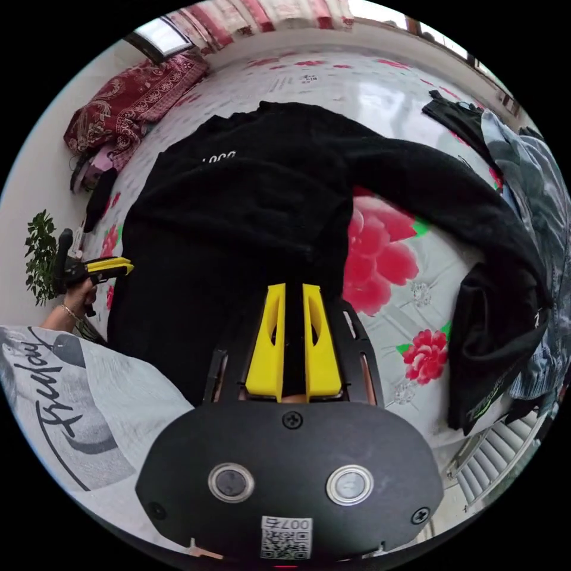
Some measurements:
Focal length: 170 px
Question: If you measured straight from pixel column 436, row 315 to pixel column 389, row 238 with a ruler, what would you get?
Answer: 5.5in

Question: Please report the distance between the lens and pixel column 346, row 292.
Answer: 9.0in

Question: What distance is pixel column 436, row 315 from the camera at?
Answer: 7.6in

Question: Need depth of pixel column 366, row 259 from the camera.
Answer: 8.9in

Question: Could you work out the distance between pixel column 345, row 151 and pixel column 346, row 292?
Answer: 9.3in

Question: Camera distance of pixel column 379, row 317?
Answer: 8.5in

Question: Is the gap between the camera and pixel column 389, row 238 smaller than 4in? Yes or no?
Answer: No

